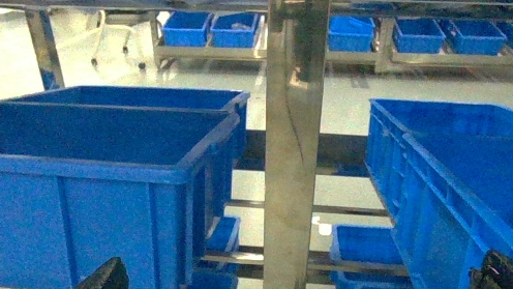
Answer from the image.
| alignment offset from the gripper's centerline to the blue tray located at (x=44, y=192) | Left 24.1 cm and down 16.5 cm |
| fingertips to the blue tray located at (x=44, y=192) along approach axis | 29.7 cm |
